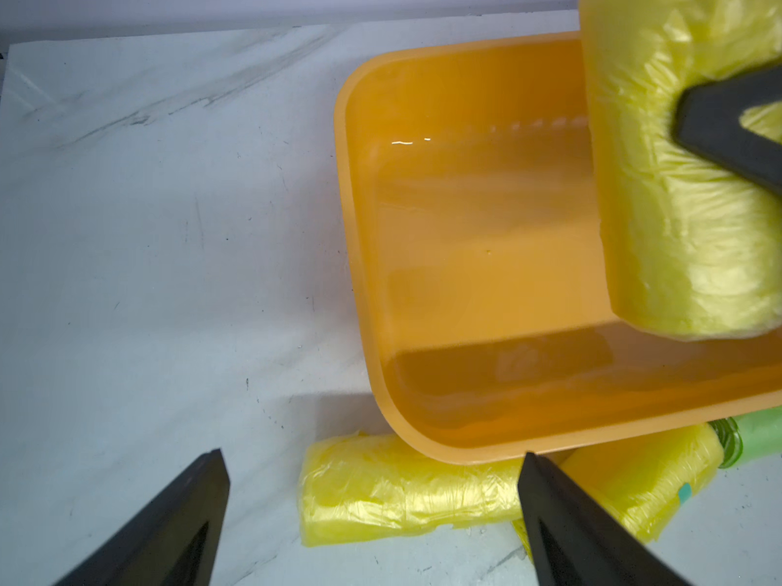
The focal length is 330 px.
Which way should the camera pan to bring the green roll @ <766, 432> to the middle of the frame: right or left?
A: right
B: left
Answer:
A
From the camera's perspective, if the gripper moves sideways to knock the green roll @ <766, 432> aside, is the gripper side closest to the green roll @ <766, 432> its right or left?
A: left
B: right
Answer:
B
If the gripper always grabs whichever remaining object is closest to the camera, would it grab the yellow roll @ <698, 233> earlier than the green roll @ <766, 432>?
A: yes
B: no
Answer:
A
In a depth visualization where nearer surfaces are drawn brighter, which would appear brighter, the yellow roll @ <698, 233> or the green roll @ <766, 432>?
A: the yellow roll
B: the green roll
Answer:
A
